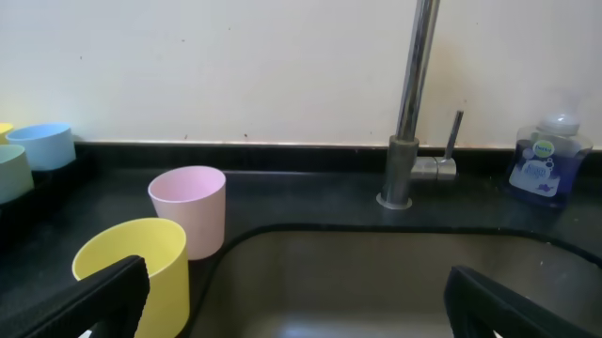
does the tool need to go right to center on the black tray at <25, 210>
No
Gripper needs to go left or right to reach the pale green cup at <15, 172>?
Left
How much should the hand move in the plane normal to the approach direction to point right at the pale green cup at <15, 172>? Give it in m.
Left 0.349 m / down 0.102 m
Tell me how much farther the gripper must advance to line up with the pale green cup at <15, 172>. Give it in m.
About 0.246 m
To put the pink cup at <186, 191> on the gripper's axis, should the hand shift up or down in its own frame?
Down
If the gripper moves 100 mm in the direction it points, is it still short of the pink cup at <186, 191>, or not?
Yes
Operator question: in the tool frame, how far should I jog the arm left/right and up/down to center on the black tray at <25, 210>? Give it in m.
Left 0.341 m / down 0.147 m
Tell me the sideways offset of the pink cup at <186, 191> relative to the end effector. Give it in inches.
Left 5.3 in
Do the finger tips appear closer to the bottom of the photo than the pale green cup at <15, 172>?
Yes
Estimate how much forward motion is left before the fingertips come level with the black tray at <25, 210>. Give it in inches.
About 9.0 in
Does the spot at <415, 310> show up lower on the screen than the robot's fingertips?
Yes
